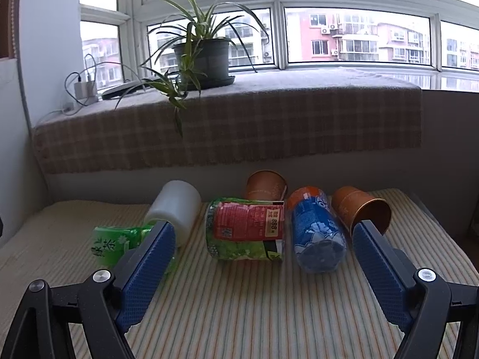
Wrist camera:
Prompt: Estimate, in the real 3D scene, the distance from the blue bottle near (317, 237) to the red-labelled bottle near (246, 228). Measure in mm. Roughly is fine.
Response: 82 mm.

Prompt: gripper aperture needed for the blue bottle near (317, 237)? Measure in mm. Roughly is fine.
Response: 61 mm.

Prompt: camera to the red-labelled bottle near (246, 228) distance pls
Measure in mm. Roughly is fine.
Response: 291 mm.

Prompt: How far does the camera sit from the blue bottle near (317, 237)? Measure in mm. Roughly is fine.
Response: 275 mm.

